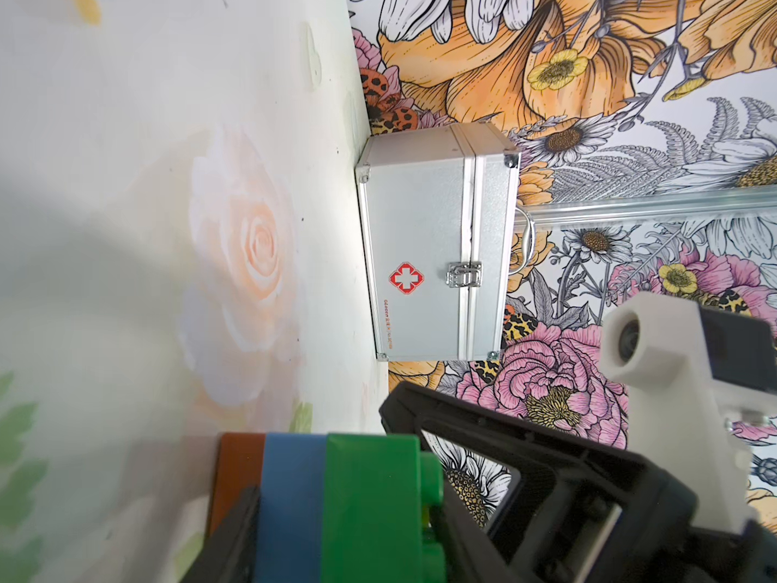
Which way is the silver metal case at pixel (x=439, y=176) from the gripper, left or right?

right

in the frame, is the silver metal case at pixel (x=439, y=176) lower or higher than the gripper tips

higher

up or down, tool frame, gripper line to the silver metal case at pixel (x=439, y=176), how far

2.4 cm up

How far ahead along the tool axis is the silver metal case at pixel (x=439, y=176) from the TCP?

32.0 cm

